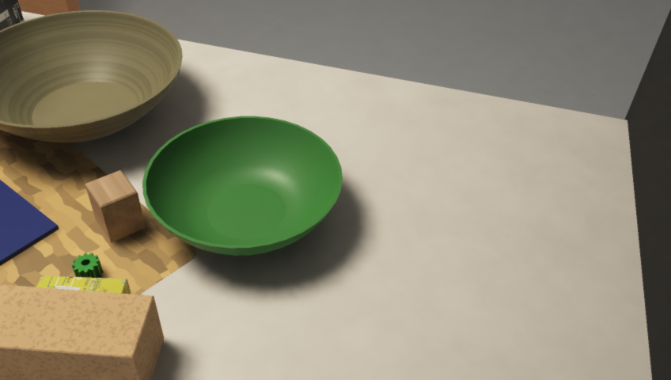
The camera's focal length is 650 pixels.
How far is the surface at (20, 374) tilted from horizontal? 90°
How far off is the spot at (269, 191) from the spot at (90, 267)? 17.5 cm
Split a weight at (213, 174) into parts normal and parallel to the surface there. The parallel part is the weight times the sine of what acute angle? 34°
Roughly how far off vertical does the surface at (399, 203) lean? 90°
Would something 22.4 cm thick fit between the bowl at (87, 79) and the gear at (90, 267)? no
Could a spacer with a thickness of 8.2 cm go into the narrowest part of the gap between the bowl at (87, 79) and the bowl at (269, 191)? no
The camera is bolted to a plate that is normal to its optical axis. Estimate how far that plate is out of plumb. 43°
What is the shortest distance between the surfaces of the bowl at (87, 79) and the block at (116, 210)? 5.7 cm
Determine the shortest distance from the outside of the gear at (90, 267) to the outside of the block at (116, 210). 2.6 cm
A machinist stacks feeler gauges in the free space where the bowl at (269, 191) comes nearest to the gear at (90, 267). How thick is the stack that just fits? 5.7 cm
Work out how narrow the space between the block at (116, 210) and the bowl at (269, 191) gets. 0.6 cm
